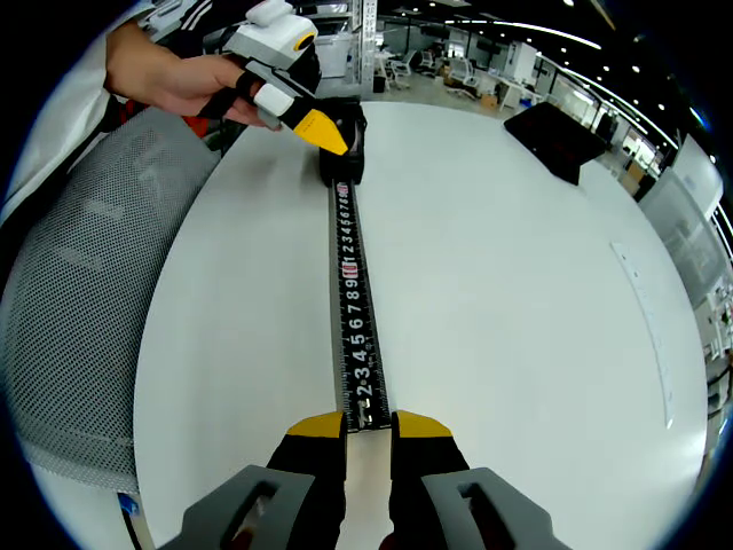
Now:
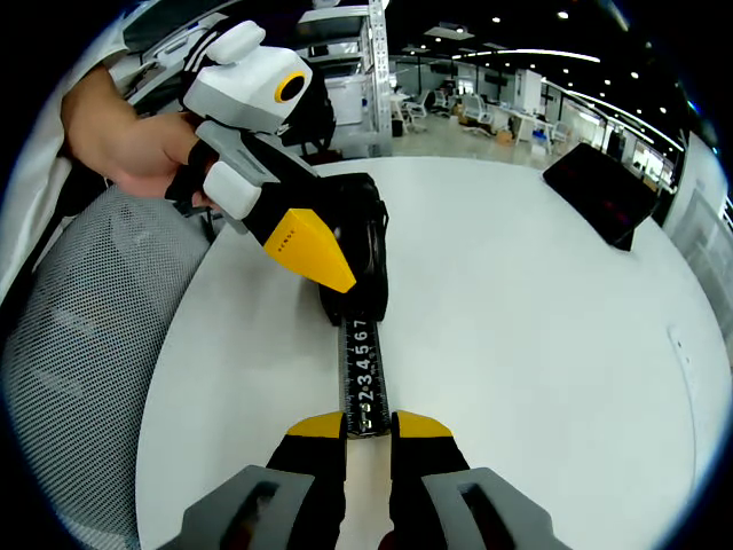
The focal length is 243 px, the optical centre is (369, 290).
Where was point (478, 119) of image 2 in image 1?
[463, 82]
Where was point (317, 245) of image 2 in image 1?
[327, 127]
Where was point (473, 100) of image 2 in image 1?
[461, 63]
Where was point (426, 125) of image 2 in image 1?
[409, 83]
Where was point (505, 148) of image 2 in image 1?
[489, 111]
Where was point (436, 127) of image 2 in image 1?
[420, 86]
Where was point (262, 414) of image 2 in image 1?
[272, 237]
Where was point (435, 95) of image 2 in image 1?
[422, 56]
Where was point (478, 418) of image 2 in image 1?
[428, 237]
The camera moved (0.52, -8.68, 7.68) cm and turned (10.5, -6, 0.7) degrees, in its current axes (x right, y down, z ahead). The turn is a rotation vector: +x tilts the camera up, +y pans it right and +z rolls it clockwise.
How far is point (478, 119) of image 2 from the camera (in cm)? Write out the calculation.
Same point in image 1: (463, 82)
Lens distortion: too large to triangulate
Estimated depth: about 321.2 cm
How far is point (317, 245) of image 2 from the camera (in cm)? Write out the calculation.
Same point in image 1: (327, 127)
Lens distortion: too large to triangulate
Estimated depth: about 12.5 cm
